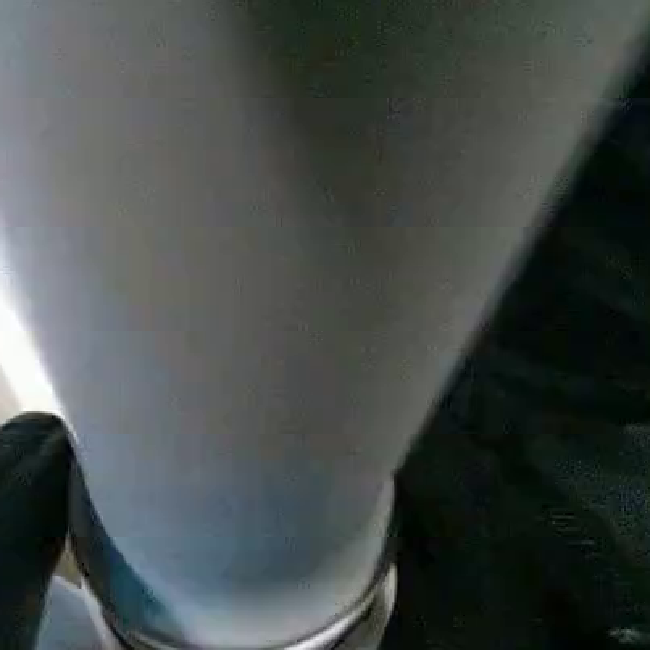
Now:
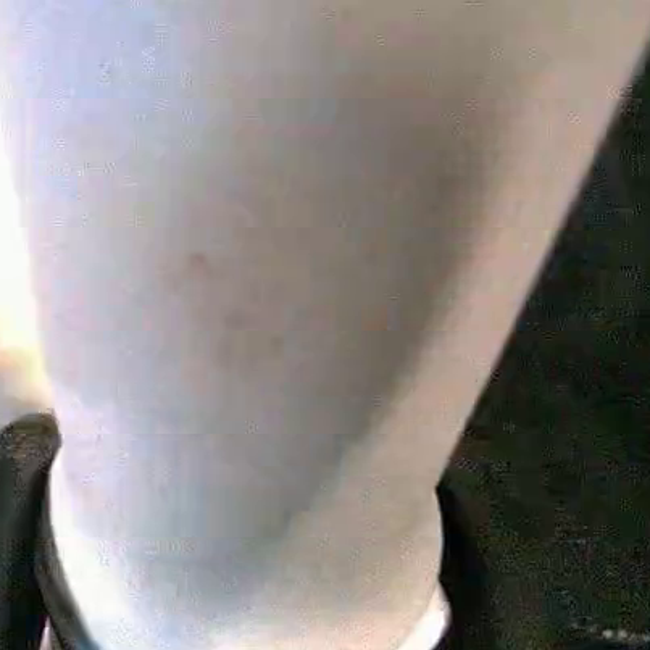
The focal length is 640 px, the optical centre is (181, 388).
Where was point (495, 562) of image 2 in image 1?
on the gripper
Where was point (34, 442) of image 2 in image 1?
on the gripper
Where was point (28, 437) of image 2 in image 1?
on the gripper
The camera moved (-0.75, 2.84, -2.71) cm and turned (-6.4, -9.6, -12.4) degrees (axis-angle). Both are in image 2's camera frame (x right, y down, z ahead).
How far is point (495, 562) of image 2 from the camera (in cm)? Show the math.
Same point in image 1: it moves with the camera, so can't triangulate
Depth by eye ~ 6.6 cm
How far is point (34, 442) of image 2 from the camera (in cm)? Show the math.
Same point in image 1: it moves with the camera, so can't triangulate
Depth by eye ~ 9.0 cm
